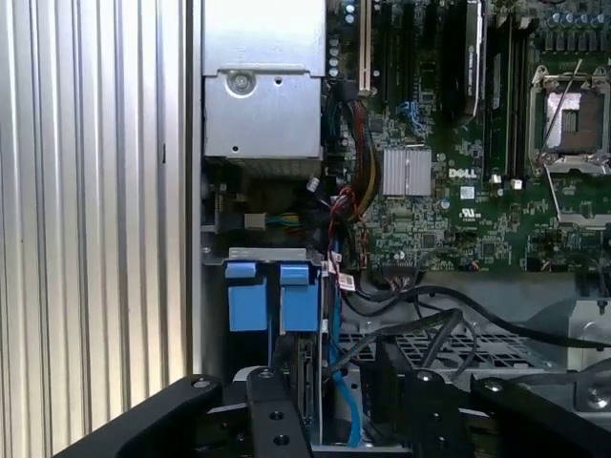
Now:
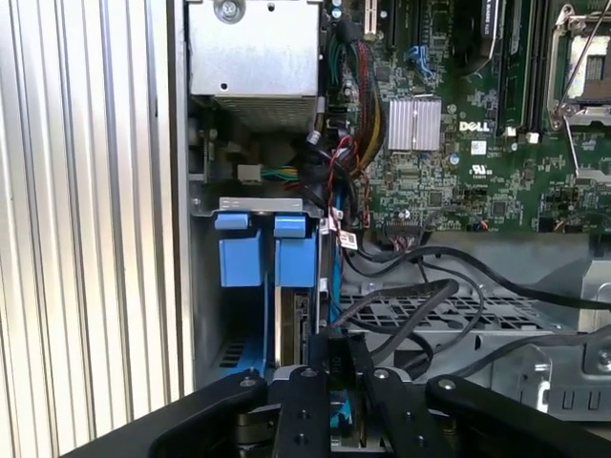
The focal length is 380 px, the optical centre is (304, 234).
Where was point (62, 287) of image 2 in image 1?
[67, 328]
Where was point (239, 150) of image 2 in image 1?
[245, 199]
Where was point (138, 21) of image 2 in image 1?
[150, 77]
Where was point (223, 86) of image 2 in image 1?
[235, 148]
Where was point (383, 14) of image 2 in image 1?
[376, 73]
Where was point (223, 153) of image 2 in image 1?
[231, 203]
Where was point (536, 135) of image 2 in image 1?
[519, 182]
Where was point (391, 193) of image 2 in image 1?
[387, 235]
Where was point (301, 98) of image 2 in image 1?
[305, 159]
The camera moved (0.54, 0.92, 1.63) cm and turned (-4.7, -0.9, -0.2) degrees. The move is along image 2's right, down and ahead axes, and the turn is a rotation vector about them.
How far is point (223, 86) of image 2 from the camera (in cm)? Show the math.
In image 1: (235, 148)
Lens distortion: small
Without the rotation = (235, 148) rotated by (4.7, 0.9, 0.2) degrees = (240, 115)
Disparity in y = 115 − 86 = 29 px
Pixels from centre = 115 − 234 = -119 px
Depth = (focal length × move down − pixels from centre × move ahead) / disparity = (380 × 0.92 − (-119) × 1.63) / 29 = (349.6 − (-193.97)) / 29 = 543.57 / 29 = 18.7 cm
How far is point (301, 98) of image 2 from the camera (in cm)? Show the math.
In image 1: (305, 159)
Lens distortion: small
Without the rotation = (305, 159) rotated by (4.7, 0.9, 0.2) degrees = (311, 126)
Disparity in y = 126 − 98 = 28 px
Pixels from centre = 126 − 234 = -108 px
Depth = (focal length × move down − pixels from centre × move ahead) / disparity = (380 × 0.92 − (-108) × 1.63) / 28 = (349.6 − (-176.04)) / 28 = 525.64 / 28 = 18.8 cm
